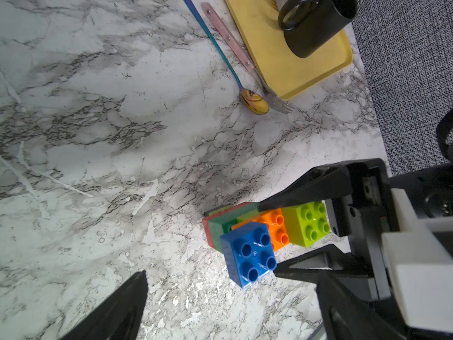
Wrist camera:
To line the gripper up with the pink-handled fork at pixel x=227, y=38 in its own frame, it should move 0.2 cm left and 13.0 cm up.
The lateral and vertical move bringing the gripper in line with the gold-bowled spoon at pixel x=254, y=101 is 4.1 cm right and 4.7 cm up.
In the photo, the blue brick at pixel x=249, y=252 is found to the right of the gripper.
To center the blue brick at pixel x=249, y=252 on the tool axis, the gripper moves 1.4 cm right and 2.2 cm down.
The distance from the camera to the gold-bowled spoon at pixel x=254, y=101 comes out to 30.2 cm.
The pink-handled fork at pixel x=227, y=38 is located 32.1 cm from the end effector's fingertips.
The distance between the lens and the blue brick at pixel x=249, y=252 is 13.7 cm.
